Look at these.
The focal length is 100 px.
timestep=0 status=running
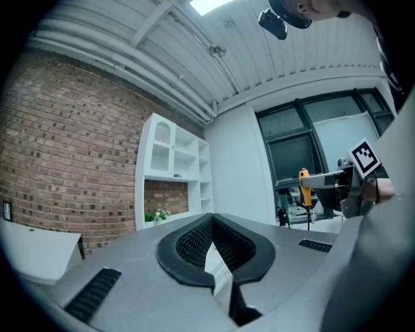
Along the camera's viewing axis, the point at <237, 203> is 4.8 feet out.
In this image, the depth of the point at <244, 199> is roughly 4.6 feet.
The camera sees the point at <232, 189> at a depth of 5.1 feet.
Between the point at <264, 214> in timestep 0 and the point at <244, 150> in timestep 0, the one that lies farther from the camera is the point at <244, 150> in timestep 0.
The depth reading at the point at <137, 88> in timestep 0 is 3.3 feet.
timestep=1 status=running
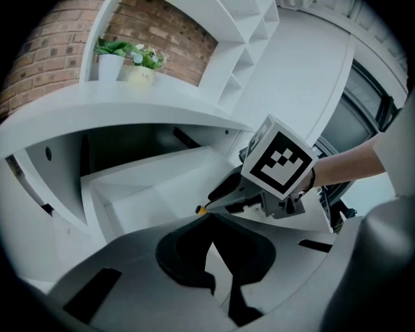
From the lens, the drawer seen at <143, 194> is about 0.6 feet away.
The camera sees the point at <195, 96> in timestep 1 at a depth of 2.2 feet.
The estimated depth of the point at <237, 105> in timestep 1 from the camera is 2.8 feet.
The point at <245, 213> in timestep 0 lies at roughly 4.5 feet from the camera.
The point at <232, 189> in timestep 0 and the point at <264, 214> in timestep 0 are 2.0 feet apart.
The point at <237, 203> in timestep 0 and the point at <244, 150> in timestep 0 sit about 2.8 feet from each other.
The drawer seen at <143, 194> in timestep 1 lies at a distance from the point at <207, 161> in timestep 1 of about 0.8 feet.
